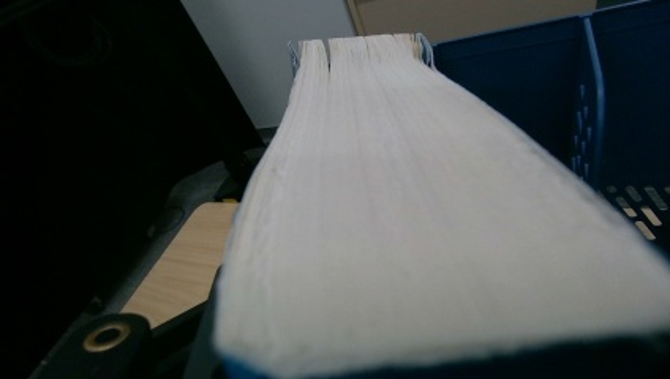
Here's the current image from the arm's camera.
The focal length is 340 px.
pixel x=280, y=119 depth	1.832 m
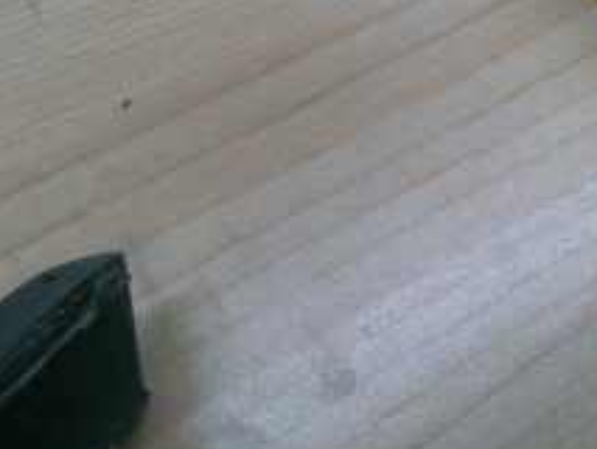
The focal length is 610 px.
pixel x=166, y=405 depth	0.100 m
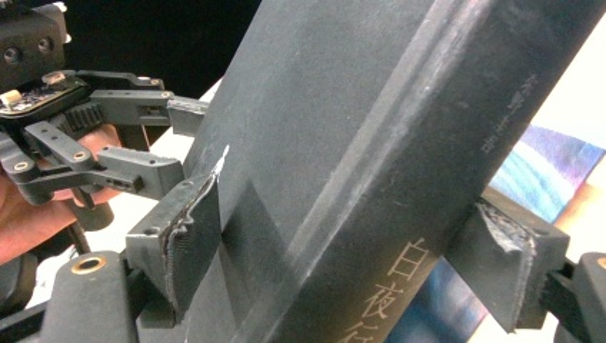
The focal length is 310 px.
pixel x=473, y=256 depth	0.070 m
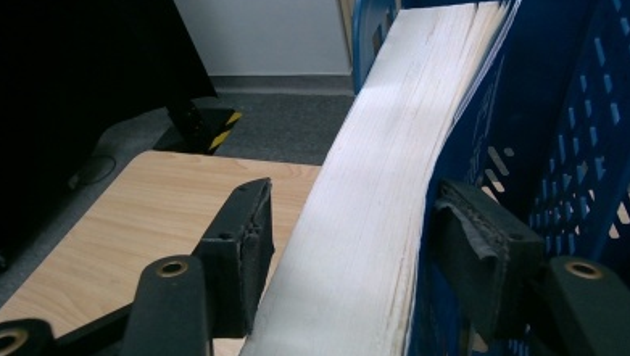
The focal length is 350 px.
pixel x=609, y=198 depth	0.109 m
